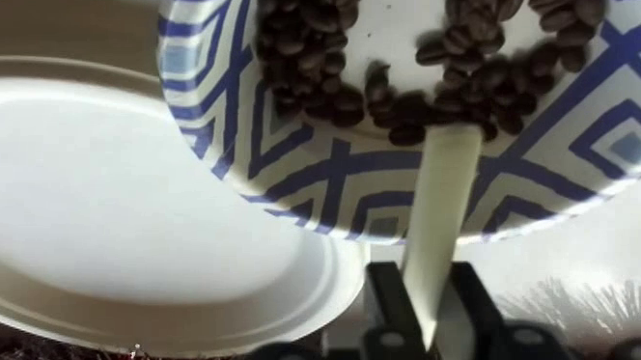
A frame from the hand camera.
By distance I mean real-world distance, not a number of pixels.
**Question:** Judging from the image, how far is the spot at (162, 249) from the spot at (568, 170)?
**Answer:** 19.2 cm

**Question:** Say which is nearer to the lens: the spot at (194, 0) or the spot at (568, 170).
**Answer:** The spot at (194, 0)

**Question:** Given the spot at (464, 250) and the spot at (153, 28), return the one farther from the camera.
**Answer:** The spot at (464, 250)

**Question:** Which of the spot at (238, 210) or the spot at (131, 320) is the shorter distance from the camera?
**Answer:** The spot at (238, 210)

